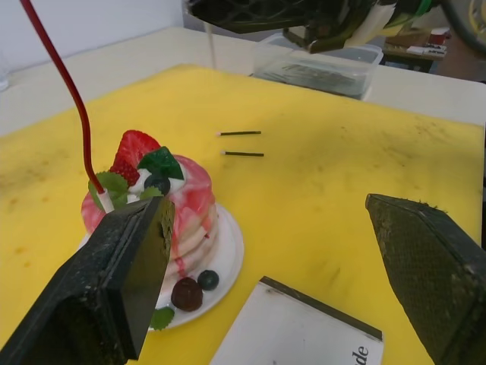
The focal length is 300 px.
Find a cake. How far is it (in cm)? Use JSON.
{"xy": [146, 171], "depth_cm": 18.3}
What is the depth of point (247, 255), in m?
0.233
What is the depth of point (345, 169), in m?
0.319
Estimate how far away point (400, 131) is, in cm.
38.0
